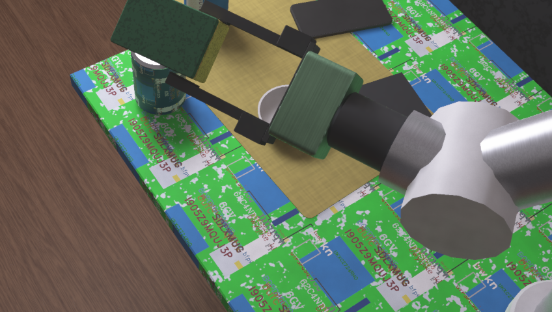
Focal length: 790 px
Query: Depth to the phone near (339, 16), please.
Result: 1.266 metres
Query: Camera-to-point (45, 169) range?
Result: 1.876 metres
Query: camera to point (256, 35) distance pls
Result: 0.765 metres
Query: What is the direct line distance between the phone near (339, 16) and the sponge near (171, 36)?
Result: 0.545 metres
